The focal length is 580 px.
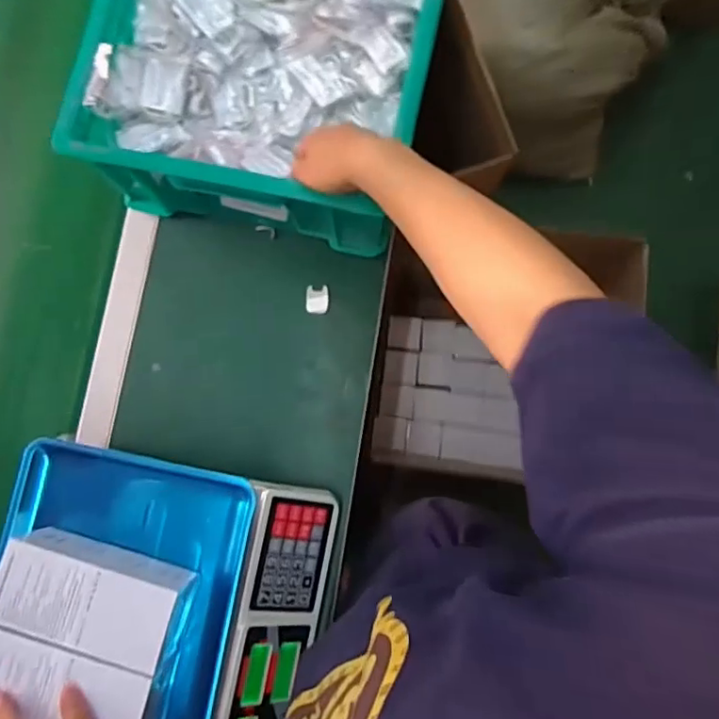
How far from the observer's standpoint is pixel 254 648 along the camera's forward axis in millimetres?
605

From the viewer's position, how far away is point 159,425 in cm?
68.7

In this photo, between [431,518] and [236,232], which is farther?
[236,232]

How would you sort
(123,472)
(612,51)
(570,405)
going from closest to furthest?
1. (570,405)
2. (123,472)
3. (612,51)

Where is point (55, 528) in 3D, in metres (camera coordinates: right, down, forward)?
(-0.311, 0.168, 0.576)

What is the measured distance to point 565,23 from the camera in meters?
1.243

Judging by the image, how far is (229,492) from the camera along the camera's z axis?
1.922 ft

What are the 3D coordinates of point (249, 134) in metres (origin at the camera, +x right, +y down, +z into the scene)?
(-0.134, -0.268, 0.665)

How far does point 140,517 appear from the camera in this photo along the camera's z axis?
1.938 ft

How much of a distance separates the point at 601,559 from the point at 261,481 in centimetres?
45.7

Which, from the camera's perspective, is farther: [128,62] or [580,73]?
[580,73]

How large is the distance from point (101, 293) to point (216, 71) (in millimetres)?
306

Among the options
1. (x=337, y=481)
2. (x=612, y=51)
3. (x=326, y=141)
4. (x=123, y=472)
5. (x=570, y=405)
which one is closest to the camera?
(x=570, y=405)

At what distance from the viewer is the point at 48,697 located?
49.5 centimetres

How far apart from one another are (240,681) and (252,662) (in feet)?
0.065

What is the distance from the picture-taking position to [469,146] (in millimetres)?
995

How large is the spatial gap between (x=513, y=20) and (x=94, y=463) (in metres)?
1.183

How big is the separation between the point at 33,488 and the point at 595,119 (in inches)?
52.67

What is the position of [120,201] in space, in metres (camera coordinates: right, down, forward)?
(-0.315, -0.208, 0.726)

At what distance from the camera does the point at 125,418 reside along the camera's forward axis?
0.693 m

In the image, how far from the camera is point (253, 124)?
662mm

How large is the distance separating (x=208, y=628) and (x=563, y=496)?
0.417 meters

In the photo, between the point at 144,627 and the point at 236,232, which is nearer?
the point at 144,627
